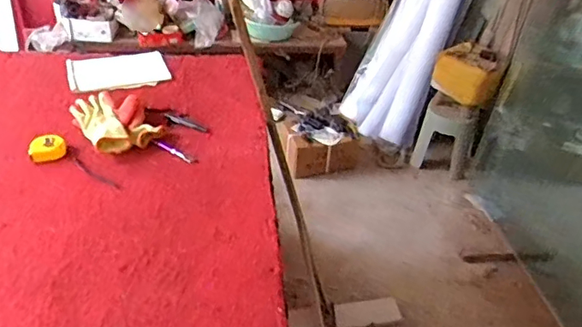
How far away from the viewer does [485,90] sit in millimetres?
2713

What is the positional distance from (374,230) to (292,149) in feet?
1.858

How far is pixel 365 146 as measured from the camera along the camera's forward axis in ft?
8.738

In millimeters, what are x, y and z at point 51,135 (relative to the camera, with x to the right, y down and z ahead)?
(-521, -61, 1126)

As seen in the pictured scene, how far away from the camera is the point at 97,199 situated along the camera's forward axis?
101.3 cm

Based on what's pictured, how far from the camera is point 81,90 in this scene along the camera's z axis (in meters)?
1.368

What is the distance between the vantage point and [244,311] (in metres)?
0.804

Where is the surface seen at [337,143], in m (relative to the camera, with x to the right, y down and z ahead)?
(0.225, -0.097, 2.440)

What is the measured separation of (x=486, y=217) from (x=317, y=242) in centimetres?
87.4

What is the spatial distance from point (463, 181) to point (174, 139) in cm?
185.9

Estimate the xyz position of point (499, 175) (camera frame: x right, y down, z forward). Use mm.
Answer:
(1126, 67, 2719)

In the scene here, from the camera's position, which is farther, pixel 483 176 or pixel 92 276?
pixel 483 176

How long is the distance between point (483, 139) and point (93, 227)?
227.3 centimetres

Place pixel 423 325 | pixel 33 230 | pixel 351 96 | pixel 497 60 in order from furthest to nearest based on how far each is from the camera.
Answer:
pixel 351 96, pixel 497 60, pixel 423 325, pixel 33 230

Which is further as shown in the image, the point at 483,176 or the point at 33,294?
the point at 483,176

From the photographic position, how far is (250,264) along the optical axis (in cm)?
88.3

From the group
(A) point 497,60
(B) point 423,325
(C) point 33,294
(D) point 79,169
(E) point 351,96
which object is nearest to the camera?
(C) point 33,294

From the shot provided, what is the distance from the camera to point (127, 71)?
145.0 centimetres

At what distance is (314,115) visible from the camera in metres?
2.548

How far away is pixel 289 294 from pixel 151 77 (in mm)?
946

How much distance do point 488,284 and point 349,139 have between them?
89.7 cm

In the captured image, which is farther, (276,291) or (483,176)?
(483,176)

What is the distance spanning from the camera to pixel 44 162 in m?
1.097
